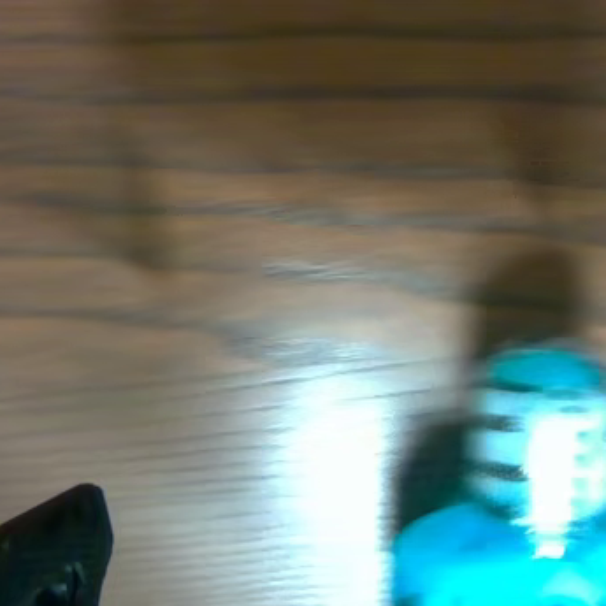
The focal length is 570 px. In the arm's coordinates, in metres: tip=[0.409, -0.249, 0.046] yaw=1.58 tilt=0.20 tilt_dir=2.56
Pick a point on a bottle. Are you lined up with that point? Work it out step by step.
Bottle: at (524, 559)
Spot straight below the gripper: (351, 391)
Gap right in the image ≈ 0.035 m
Gap up in the image ≈ -0.025 m
Image right, in the arm's axes = (cos(yaw), sin(yaw)) = (cos(1.58), sin(1.58)) = (-0.009, 1.000)
Image up, in the arm's axes = (-sin(yaw), cos(yaw)) = (-1.000, -0.009)
Move = gap right · image right + gap up · image up = 0.035 · (-0.009, 1.000) + (-0.025) · (-1.000, -0.009) = (0.025, 0.035) m
Goal = tip + move = (0.409, -0.249) + (0.025, 0.035) = (0.434, -0.214) m
Distance to move = √(0.025² + 0.035²) = 0.043 m
Lined up (within 0.02 m)? 0.043 ≥ 0.02, so no
